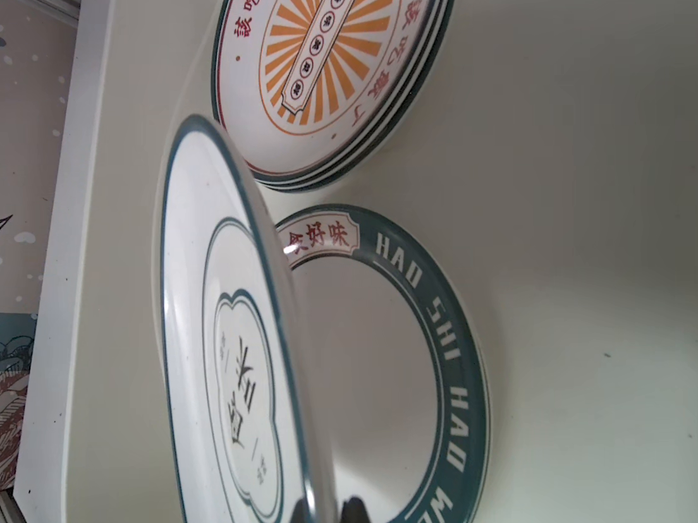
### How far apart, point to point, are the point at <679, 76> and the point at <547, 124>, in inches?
They're about 1.7 inches apart.

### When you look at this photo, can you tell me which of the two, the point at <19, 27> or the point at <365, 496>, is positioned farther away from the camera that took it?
The point at <19, 27> is the farther one.

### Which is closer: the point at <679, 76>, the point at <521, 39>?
Closer: the point at <679, 76>

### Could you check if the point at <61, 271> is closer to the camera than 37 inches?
Yes.

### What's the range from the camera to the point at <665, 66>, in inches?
It's roughly 6.1 inches from the lens.

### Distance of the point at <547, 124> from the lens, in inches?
Close to 7.0 inches.

